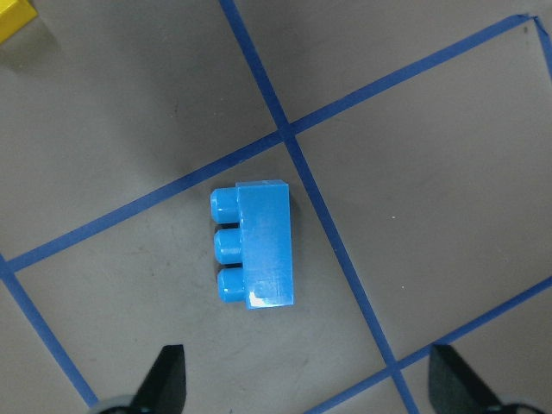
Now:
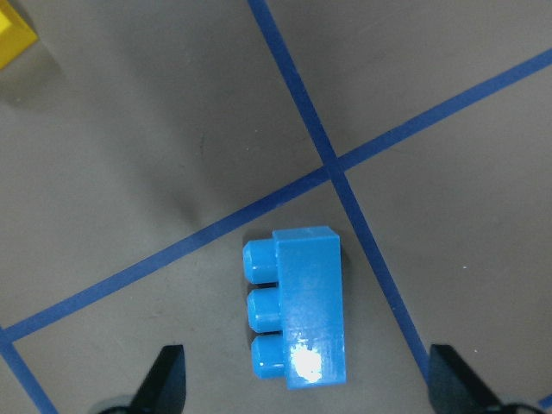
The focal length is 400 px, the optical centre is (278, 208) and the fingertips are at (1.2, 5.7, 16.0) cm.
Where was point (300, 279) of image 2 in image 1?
[256, 219]
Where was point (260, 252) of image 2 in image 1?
[224, 197]
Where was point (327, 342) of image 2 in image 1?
[278, 272]
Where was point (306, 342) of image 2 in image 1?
[262, 272]
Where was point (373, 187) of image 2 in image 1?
[318, 149]
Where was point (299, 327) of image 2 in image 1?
[256, 259]
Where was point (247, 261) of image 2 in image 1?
[213, 205]
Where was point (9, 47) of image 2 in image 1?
[13, 22]
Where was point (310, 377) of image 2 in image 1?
[264, 301]
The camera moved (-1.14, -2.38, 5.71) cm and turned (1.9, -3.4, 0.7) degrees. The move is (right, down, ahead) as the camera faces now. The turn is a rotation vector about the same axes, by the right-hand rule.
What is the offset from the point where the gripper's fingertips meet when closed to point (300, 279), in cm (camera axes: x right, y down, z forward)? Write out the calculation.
Match in image 1: (256, 219)
Lens distortion: small
With the camera's turn undone = (256, 219) rotated by (-1.9, 3.4, -0.7) degrees = (280, 232)
Disparity in y = 232 - 279 = -47 px
Pixels from centre = 232 - 208 = 24 px
Depth = (focal length * move down - pixels from centre * move ahead) / disparity = (400 * (-2.38) - 24 * 5.71) / (-47) = (-952 - 137.04) / (-47) = -1089.04 / (-47) = 23.2 cm
Right of the camera = (x - centre x) * depth / focal length = (300 - 278) * 23.2 / 400 = 1.3 cm
Down from the camera = (y - centre y) * depth / focal length = (279 - 208) * 23.2 / 400 = 4.1 cm
From the fingertips = (right, down, depth) - fingertips = (1.3, 4.1, 23.2) - (1.2, 5.7, 16.0) = (0.1, -1.6, 7.2) cm
Is that point where the fingertips would close? no
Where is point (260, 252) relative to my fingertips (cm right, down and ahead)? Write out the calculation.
Match in image 1: (224, 197)
Lens distortion: small
With the camera's turn undone = (224, 197) rotated by (-1.9, 3.4, -0.7) degrees = (248, 211)
Disparity in y = 211 - 252 = -41 px
Pixels from centre = 211 - 208 = 3 px
Depth = (focal length * move down - pixels from centre * move ahead) / disparity = (400 * (-2.38) - 3 * 5.71) / (-41) = (-952 - 17.13) / (-41) = -969.13 / (-41) = 23.6 cm
Right of the camera = (x - centre x) * depth / focal length = (260 - 278) * 23.6 / 400 = -1.1 cm
Down from the camera = (y - centre y) * depth / focal length = (252 - 208) * 23.6 / 400 = 2.6 cm
From the fingertips = (right, down, depth) - fingertips = (-1.1, 2.6, 23.6) - (1.2, 5.7, 16.0) = (-2.3, -3.1, 7.6) cm
Is that point where the fingertips would close? no
